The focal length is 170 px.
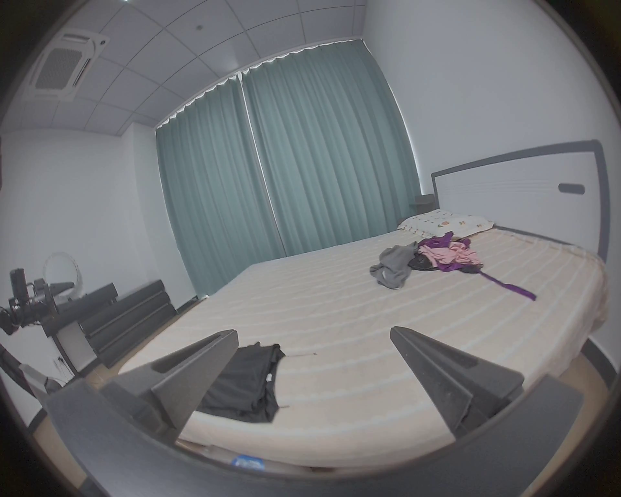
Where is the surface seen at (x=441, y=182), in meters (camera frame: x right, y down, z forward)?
(1.169, -0.593, 1.206)

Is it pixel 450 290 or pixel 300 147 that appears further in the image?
pixel 300 147

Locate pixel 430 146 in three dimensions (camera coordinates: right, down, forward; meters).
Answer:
(1.107, -0.940, 1.187)

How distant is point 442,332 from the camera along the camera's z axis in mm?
321

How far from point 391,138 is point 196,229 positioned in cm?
268.2

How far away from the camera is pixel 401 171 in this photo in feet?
5.28

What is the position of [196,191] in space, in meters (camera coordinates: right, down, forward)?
(-1.518, -0.767, 1.901)

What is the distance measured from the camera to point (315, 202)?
1787mm

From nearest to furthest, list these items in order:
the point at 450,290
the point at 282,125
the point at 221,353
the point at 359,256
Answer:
the point at 221,353, the point at 450,290, the point at 359,256, the point at 282,125

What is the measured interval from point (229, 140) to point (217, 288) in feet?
6.48

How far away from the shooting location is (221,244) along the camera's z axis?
6.663 ft

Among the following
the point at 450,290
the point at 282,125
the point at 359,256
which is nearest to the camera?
the point at 450,290

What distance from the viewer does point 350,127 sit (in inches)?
60.52

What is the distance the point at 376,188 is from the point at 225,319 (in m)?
1.78

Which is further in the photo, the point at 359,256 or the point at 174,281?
the point at 174,281

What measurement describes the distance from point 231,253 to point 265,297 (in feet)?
4.83

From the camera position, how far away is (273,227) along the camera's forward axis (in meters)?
1.90

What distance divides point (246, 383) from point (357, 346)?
0.960ft

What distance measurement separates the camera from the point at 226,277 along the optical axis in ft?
7.04

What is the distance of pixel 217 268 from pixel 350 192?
195.6 centimetres

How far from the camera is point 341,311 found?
1.829 feet

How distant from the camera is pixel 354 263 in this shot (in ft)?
3.20
